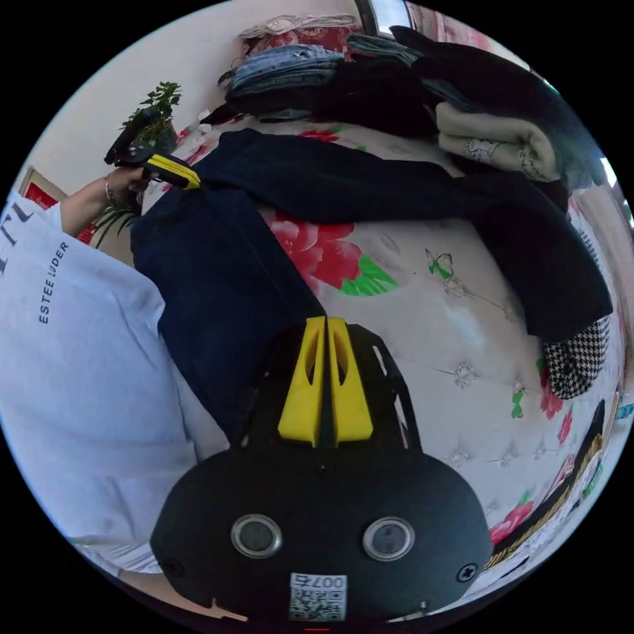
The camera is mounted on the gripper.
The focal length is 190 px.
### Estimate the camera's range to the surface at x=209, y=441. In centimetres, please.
22

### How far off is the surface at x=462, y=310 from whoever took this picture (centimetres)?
21

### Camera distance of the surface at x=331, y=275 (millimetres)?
241

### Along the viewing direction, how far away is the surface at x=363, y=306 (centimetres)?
23

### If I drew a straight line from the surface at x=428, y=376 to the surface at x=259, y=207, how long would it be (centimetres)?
38

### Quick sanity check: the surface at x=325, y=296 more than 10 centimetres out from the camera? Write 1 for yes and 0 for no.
1

